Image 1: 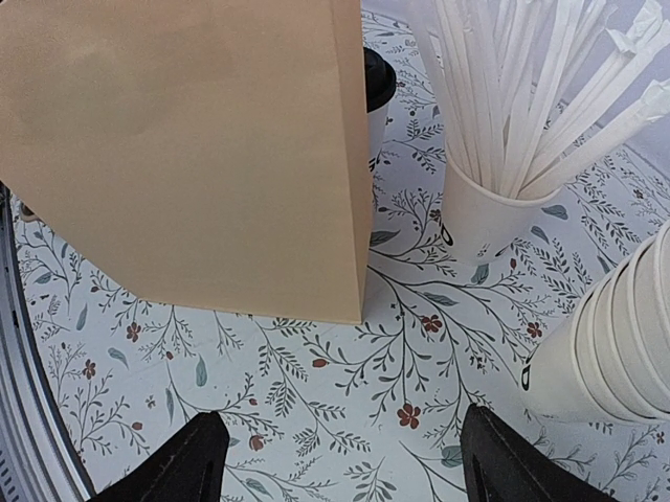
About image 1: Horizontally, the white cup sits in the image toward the right.
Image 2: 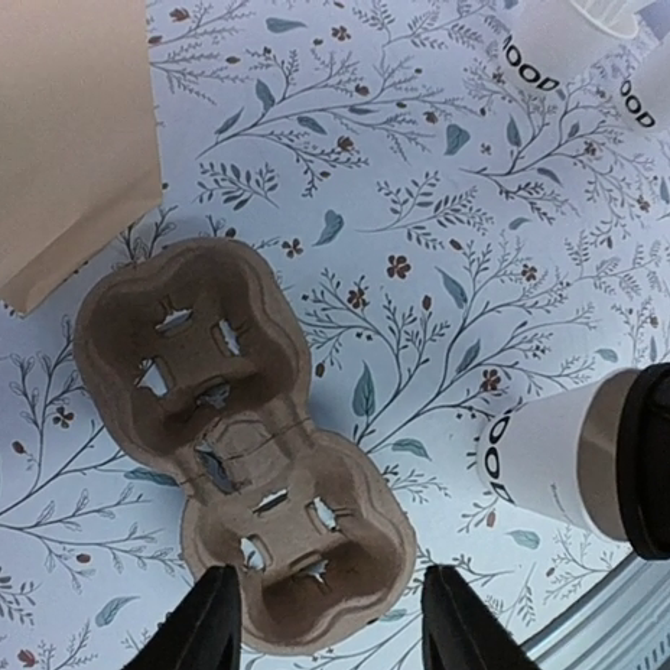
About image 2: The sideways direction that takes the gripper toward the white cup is right.
